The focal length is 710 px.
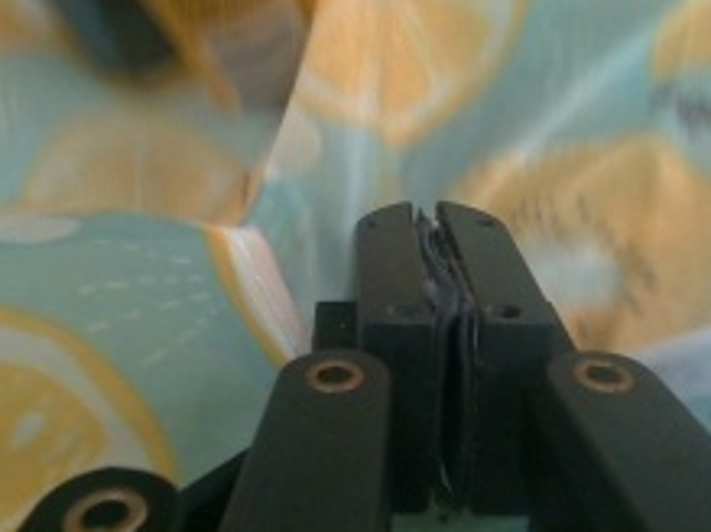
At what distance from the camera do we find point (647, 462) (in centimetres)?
6.0

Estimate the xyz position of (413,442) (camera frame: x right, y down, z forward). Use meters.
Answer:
(0.007, 0.020, 0.080)

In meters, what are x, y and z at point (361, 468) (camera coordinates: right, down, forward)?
(0.001, 0.017, 0.059)

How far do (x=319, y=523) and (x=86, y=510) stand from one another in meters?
0.019

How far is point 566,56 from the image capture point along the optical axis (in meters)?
0.140

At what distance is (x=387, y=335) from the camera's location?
0.078m

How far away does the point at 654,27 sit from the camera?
13.9 cm

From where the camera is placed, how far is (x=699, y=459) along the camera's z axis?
0.196ft

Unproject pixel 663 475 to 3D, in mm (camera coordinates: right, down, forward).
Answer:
(25, 17, 58)

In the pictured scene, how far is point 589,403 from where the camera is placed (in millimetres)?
68

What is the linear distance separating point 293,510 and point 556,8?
123 millimetres

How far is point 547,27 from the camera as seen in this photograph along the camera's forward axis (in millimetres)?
142

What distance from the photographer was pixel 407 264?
0.090 metres

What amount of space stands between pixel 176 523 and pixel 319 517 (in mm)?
12

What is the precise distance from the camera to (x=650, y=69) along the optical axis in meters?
0.137
